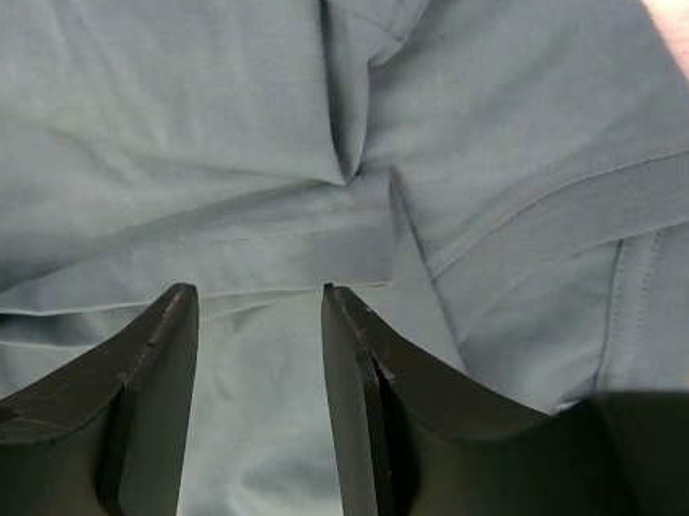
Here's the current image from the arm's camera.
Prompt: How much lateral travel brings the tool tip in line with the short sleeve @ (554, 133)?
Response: 8.8 centimetres to the right.

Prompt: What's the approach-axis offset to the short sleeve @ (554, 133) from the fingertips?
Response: 6.0 centimetres.

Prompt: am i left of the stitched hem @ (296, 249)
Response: Yes.

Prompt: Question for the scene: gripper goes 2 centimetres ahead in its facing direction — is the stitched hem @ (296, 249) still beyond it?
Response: Yes.

